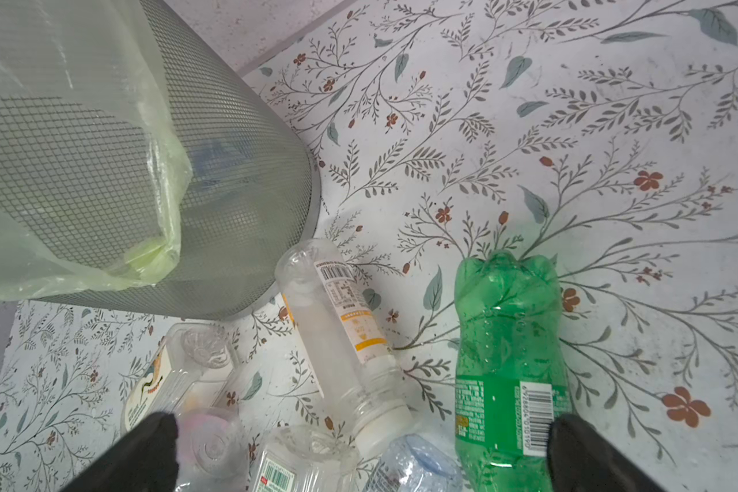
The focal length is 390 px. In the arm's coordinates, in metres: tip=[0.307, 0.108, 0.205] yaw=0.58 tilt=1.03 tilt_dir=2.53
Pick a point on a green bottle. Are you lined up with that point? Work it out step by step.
Green bottle: at (504, 388)
Going straight down, the gripper lands at: (498, 426)
Error right in the picture ~ 0.007 m
Error up in the picture ~ 0.017 m
Picture right, in the arm's axes = (cos(yaw), sin(yaw)) = (cos(0.58), sin(0.58)) = (0.836, 0.548)
Picture up, in the arm's axes = (-sin(yaw), cos(yaw)) = (-0.548, 0.836)
Move = error right * picture right + error up * picture up = 0.007 * (0.836, 0.548) + 0.017 * (-0.548, 0.836) = (-0.003, 0.018) m
New position = tip + move = (0.307, 0.108) + (-0.003, 0.018) = (0.304, 0.126) m
Length of the move = sqrt((-0.003)**2 + 0.018**2) = 0.018 m
Lined up (within 0.02 m)? 0.018 < 0.02, so yes
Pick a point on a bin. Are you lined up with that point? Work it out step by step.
Bin: at (205, 149)
Going straight down, the gripper lands at: (498, 426)
Error right in the picture ~ -0.153 m
Error up in the picture ~ 0.162 m
Picture right, in the arm's axes = (cos(yaw), sin(yaw)) = (cos(0.58), sin(0.58)) = (0.836, 0.548)
Picture up, in the arm's axes = (-sin(yaw), cos(yaw)) = (-0.548, 0.836)
Move = error right * picture right + error up * picture up = -0.153 * (0.836, 0.548) + 0.162 * (-0.548, 0.836) = (-0.217, 0.052) m
New position = tip + move = (0.307, 0.108) + (-0.217, 0.052) = (0.090, 0.160) m
Length of the move = sqrt((-0.217)**2 + 0.052**2) = 0.223 m
Lined up (within 0.02 m)? 0.223 >= 0.02, so no
